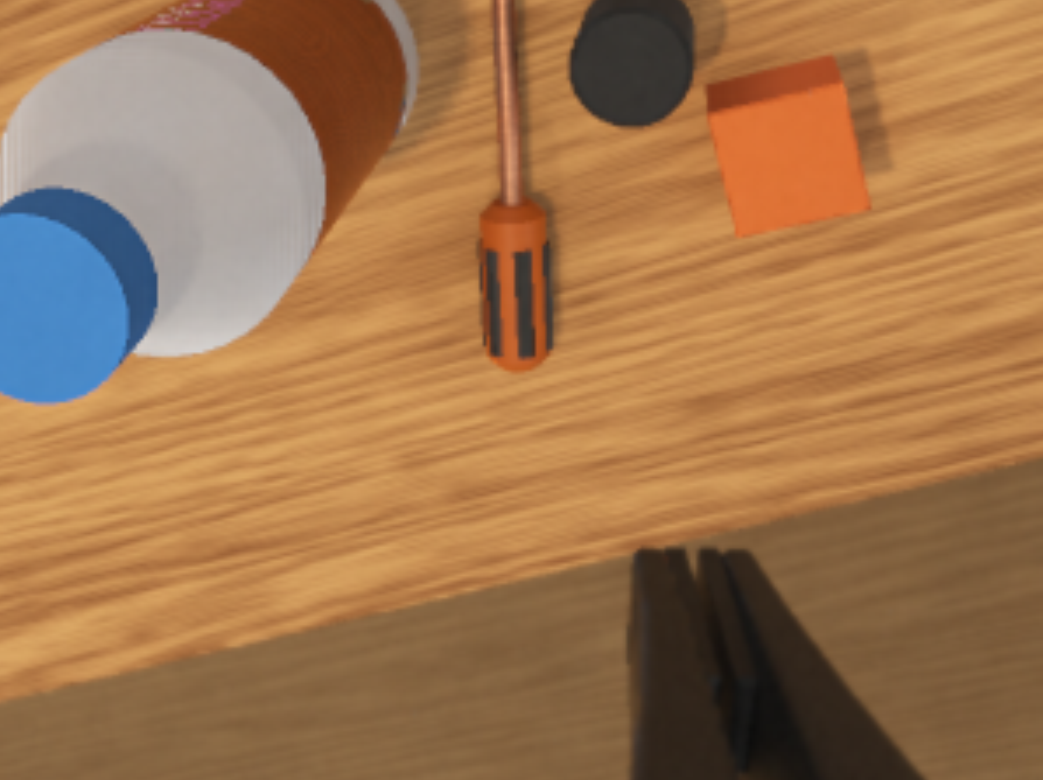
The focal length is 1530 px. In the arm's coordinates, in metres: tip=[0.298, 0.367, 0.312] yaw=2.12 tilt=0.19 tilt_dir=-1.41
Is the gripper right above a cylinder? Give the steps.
Cylinder: pixel (635, 54)
Where the gripper would land: (698, 13)
Offset right in the image ≈ -0.013 m
Offset up in the image ≈ -0.002 m
Image right, in the arm's axes = (cos(yaw), sin(yaw)) = (cos(2.12), sin(2.12)) = (-0.522, 0.853)
Image up, in the arm's axes = (-sin(yaw), cos(yaw)) = (-0.853, -0.522)
Move = offset right · image right + offset up · image up = -0.013 · (-0.522, 0.853) + (-0.002) · (-0.853, -0.522) = (0.008, -0.010) m
Target = tip + move = (0.298, 0.367) + (0.008, -0.010) = (0.306, 0.357) m
Length of the move = √(0.008² + (-0.010)²) = 0.013 m
Lined up (within 0.02 m)? 0.013 < 0.02, so yes
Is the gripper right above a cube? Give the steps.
Cube: pixel (785, 148)
Where the gripper would land: (698, 13)
Offset right in the image ≈ 0.020 m
Offset up in the image ≈ -0.023 m
Image right, in the arm's axes = (cos(yaw), sin(yaw)) = (cos(2.12), sin(2.12)) = (-0.522, 0.853)
Image up, in the arm's axes = (-sin(yaw), cos(yaw)) = (-0.853, -0.522)
Move = offset right · image right + offset up · image up = 0.020 · (-0.522, 0.853) + (-0.023) · (-0.853, -0.522) = (0.009, 0.029) m
Target = tip + move = (0.298, 0.367) + (0.009, 0.029) = (0.307, 0.396) m
Length of the move = √(0.009² + 0.029²) = 0.030 m
Lined up (within 0.02 m)? 0.030 ≥ 0.02, so no
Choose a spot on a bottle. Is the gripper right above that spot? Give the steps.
Bottle: pixel (180, 176)
Where the gripper would land: (698, 13)
Offset right in the image ≈ -0.082 m
Offset up in the image ≈ -0.005 m
Image right, in the arm's axes = (cos(yaw), sin(yaw)) = (cos(2.12), sin(2.12)) = (-0.522, 0.853)
Image up, in the arm's axes = (-sin(yaw), cos(yaw)) = (-0.853, -0.522)
Move = offset right · image right + offset up · image up = -0.082 · (-0.522, 0.853) + (-0.005) · (-0.853, -0.522) = (0.047, -0.067) m
Target = tip + move = (0.298, 0.367) + (0.047, -0.067) = (0.345, 0.300) m
Length of the move = √(0.047² + (-0.067)²) = 0.082 m
Lined up (within 0.02 m)? 0.082 ≥ 0.02, so no
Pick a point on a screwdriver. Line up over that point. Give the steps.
Screwdriver: pixel (512, 215)
Where the gripper would land: (698, 13)
Offset right in the image ≈ -0.040 m
Offset up in the image ≈ -0.048 m
Image right, in the arm's axes = (cos(yaw), sin(yaw)) = (cos(2.12), sin(2.12)) = (-0.522, 0.853)
Image up, in the arm's axes = (-sin(yaw), cos(yaw)) = (-0.853, -0.522)
Move = offset right · image right + offset up · image up = -0.040 · (-0.522, 0.853) + (-0.048) · (-0.853, -0.522) = (0.062, -0.009) m
Target = tip + move = (0.298, 0.367) + (0.062, -0.009) = (0.360, 0.358) m
Length of the move = √(0.062² + (-0.009)²) = 0.063 m
Lined up already (within 0.02 m)? 0.063 ≥ 0.02, so no
